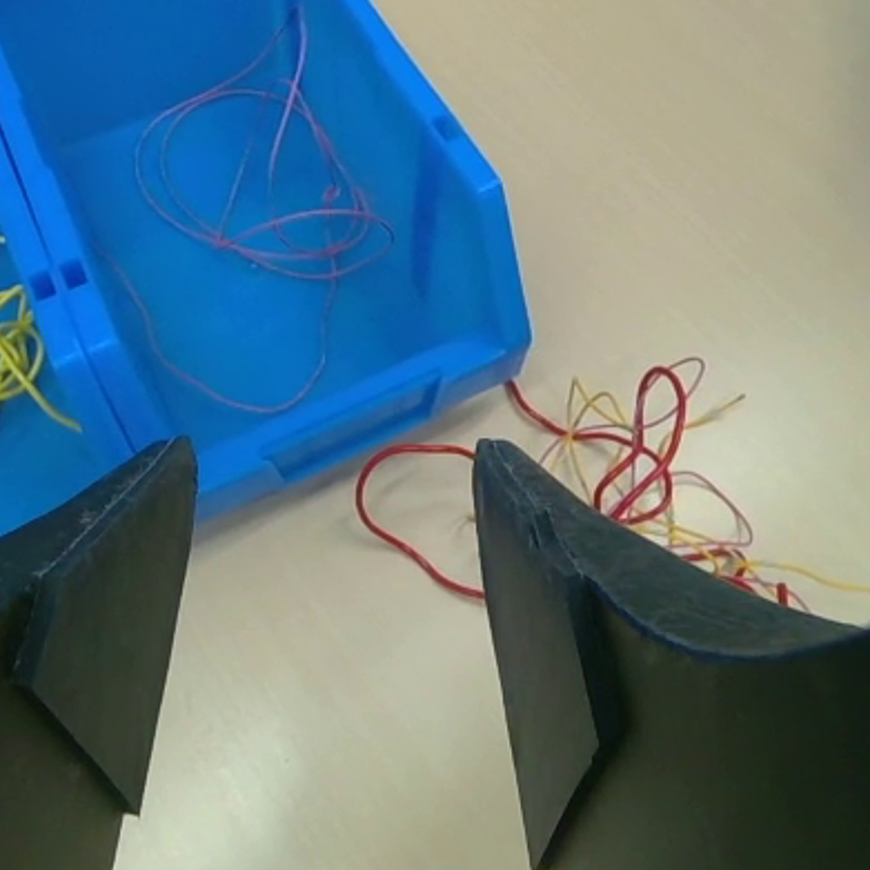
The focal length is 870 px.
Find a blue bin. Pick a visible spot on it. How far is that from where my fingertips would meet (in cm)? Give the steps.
Where the fingertips would meet: at (332, 454), depth ≈ 14.9 cm
Blue bin: at (101, 18), depth ≈ 39.9 cm
Forward = object depth − fingertip depth = 39.9 − 14.9 = 25.0 cm
Right of the fingertips ≈ -11.7 cm
Down from the fingertips ≈ -17.3 cm
Distance = √(forward² + right² + down²) = √(25.0² + (-11.7)² + (-17.3)²) = 32.6 cm
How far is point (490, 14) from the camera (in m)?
0.494
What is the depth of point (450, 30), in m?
0.488
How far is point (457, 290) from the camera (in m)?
0.355
